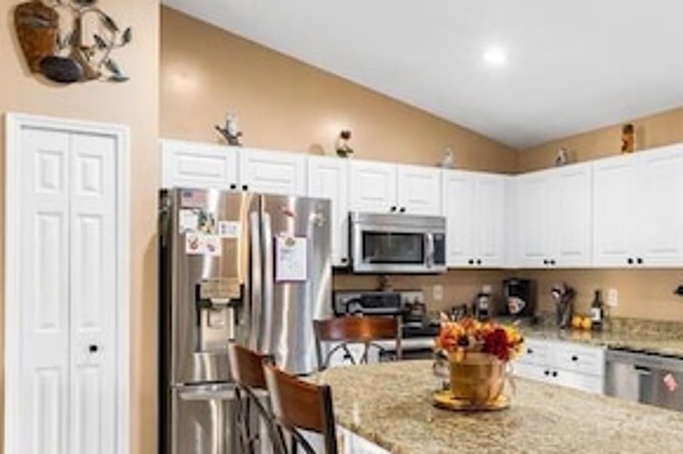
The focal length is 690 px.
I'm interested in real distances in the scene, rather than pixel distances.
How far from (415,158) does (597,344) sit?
2.21 meters

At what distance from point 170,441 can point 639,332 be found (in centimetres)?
322

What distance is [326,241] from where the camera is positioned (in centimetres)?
447

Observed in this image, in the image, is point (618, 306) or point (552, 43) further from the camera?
point (618, 306)

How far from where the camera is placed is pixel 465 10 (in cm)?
403

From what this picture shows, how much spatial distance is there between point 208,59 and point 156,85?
2.96ft

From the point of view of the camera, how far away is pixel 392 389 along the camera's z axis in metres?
2.33

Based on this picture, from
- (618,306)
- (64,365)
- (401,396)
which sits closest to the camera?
(401,396)

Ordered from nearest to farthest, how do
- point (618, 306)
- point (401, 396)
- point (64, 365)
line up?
point (401, 396)
point (64, 365)
point (618, 306)

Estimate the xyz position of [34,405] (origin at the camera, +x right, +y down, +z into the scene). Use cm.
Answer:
(-159, 96, 392)

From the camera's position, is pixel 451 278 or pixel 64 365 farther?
pixel 451 278

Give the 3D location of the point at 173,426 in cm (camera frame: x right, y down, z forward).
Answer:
(-93, 115, 405)

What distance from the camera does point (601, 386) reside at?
419 cm

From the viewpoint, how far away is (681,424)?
5.65 feet

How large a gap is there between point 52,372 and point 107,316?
1.30 feet

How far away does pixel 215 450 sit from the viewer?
410cm

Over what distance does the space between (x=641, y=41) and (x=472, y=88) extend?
1508 millimetres

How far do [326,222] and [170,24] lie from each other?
179cm

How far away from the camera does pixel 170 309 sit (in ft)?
13.5

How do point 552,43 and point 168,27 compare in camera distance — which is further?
point 168,27

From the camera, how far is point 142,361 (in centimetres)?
414

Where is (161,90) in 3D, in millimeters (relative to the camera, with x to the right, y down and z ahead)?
(-1176, -912, 4992)

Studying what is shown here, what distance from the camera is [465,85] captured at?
5.11 m
